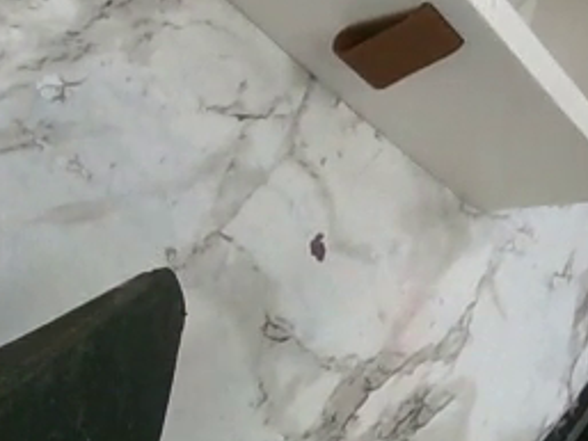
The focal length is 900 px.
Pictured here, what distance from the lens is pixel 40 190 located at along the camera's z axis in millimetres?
242

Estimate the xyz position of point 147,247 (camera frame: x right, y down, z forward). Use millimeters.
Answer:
(-40, 7, 264)

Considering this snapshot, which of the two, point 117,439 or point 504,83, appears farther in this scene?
point 504,83

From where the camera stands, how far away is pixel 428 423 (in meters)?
0.349

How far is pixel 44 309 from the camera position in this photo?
0.792 ft

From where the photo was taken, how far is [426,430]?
34.9cm

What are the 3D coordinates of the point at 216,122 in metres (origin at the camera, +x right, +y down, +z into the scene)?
(-0.023, -0.030, 0.284)

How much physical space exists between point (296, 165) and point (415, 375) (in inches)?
3.85

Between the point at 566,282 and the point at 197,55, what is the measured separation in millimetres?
242

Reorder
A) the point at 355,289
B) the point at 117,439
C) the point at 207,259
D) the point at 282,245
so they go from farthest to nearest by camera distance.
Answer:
the point at 355,289, the point at 282,245, the point at 207,259, the point at 117,439

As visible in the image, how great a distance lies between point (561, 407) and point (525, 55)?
0.713ft

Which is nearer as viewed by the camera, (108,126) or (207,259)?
(108,126)

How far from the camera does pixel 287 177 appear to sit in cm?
30.3

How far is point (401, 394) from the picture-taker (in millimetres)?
338

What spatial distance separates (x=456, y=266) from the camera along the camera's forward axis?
0.370 m

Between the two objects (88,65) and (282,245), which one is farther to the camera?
(282,245)

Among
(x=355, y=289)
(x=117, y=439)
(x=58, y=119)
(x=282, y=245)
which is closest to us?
(x=117, y=439)

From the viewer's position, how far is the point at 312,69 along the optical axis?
0.311m

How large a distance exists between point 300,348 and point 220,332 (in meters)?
0.035

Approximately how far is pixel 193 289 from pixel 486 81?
11.2cm

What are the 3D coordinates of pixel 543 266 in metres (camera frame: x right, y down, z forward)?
(0.119, 0.022, 0.421)

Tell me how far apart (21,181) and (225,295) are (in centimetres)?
7.1

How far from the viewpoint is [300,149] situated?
0.309 metres
